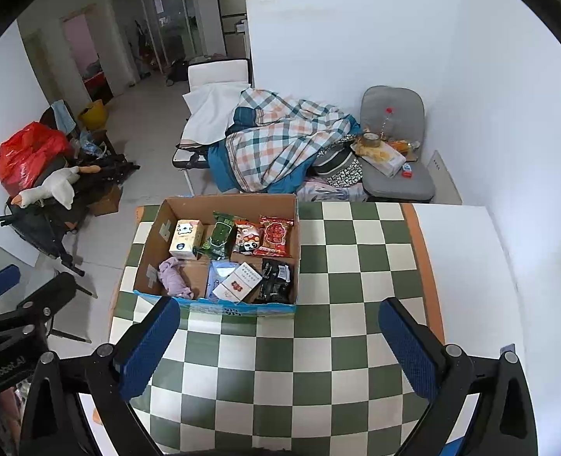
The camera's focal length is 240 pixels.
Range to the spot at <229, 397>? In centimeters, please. 40 cm.
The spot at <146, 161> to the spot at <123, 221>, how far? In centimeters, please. 67 cm.
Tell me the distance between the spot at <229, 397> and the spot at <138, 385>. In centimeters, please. 45 cm.
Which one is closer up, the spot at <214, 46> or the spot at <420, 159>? The spot at <420, 159>.
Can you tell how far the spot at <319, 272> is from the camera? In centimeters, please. 54 cm.
